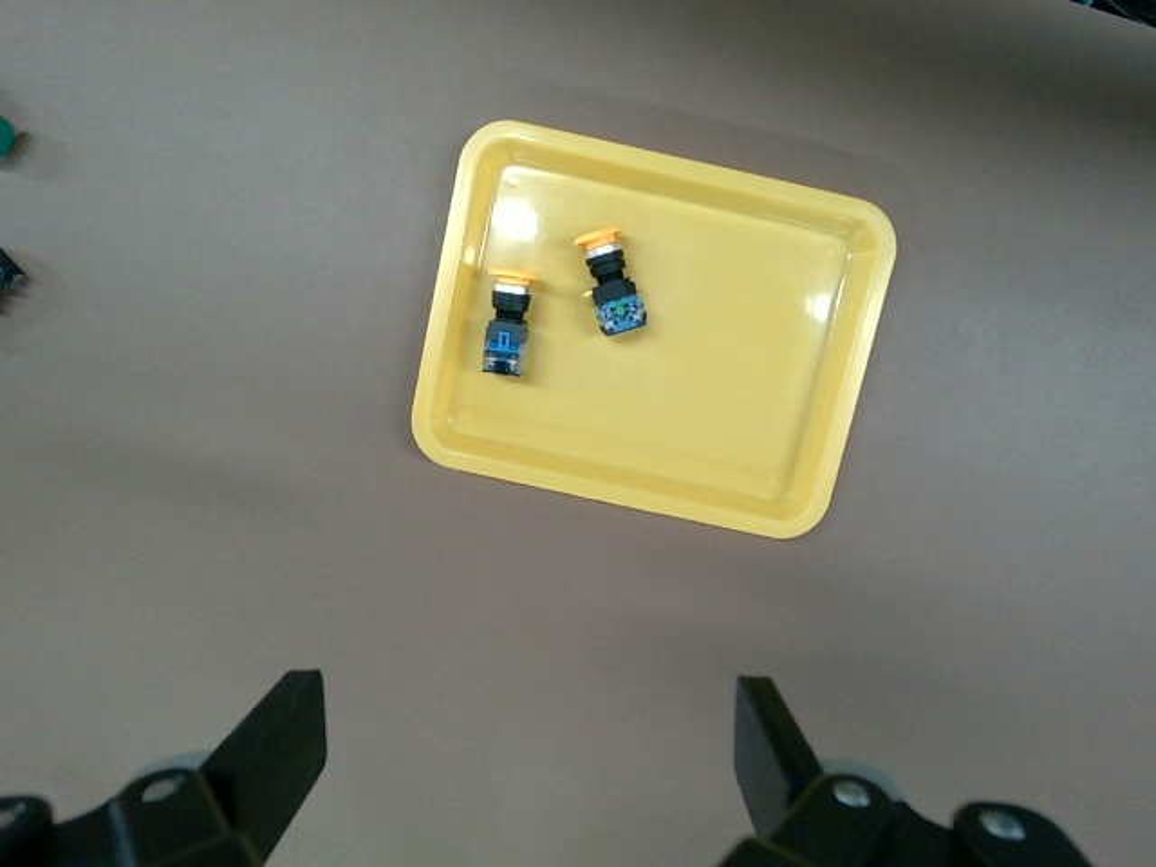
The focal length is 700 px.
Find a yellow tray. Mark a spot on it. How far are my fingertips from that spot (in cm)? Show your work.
Where the fingertips would meet: at (536, 690), depth: about 16.4 cm
Yellow tray: at (708, 414), depth: about 56.6 cm
Ahead = object depth - fingertip depth = 56.6 - 16.4 = 40.2 cm
Right of the fingertips: about 11.3 cm
Down from the fingertips: about -7.7 cm
Straight-line distance = sqrt(ahead^2 + right^2 + down^2) = sqrt(40.2^2 + 11.3^2 + (-7.7)^2) = 42.5 cm
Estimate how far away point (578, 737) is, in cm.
60.2
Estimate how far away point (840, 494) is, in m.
0.57
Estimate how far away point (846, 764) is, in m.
0.60
